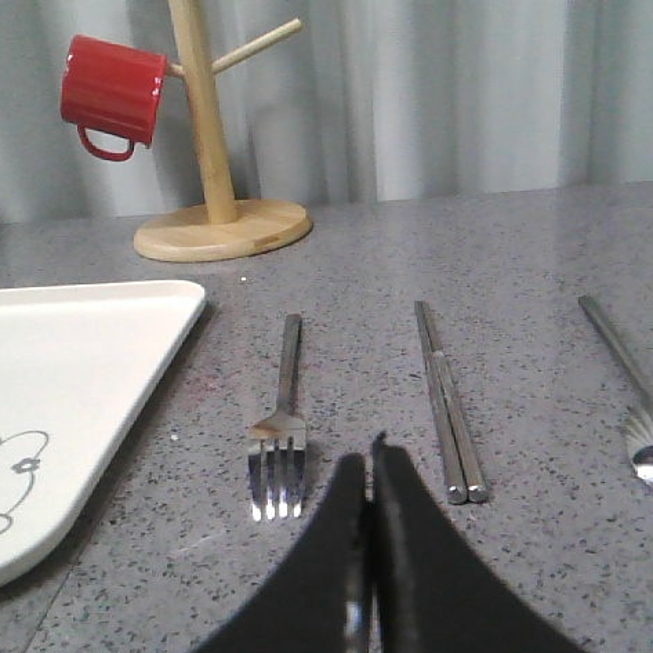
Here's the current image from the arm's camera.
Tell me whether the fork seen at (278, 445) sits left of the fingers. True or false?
True.
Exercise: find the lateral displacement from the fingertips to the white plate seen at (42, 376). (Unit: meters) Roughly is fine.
0.18 m left, approximately.
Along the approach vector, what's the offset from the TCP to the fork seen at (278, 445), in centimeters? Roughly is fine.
13 cm along the approach axis.
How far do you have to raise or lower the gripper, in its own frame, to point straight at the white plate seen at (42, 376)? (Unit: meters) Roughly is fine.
It's 0.09 m down in the gripper's frame.
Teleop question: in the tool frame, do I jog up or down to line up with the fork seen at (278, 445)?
It's down.
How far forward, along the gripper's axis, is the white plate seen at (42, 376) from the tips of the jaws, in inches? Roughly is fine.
That'd be 9 in.
